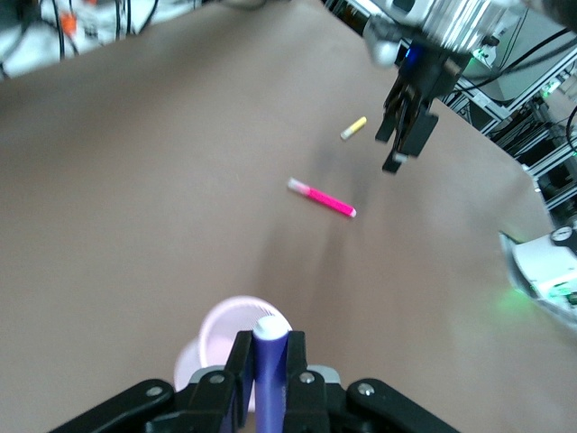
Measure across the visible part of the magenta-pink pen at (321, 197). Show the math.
Real span ≈ 13.7 cm
Opposite edges: (289, 182), (356, 213)
Apparent span = √((356 - 289)² + (213 - 182)²) = 74 px
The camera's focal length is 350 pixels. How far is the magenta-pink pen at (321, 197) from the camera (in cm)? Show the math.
Distance = focal length × real span / apparent span = 350 × 13.7 / 74 = 64.8 cm
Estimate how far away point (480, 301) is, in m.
0.687
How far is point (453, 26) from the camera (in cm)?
36.5
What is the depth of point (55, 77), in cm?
48.3
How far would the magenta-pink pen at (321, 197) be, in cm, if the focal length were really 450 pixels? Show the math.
Distance = focal length × real span / apparent span = 450 × 13.7 / 74 = 83.3 cm
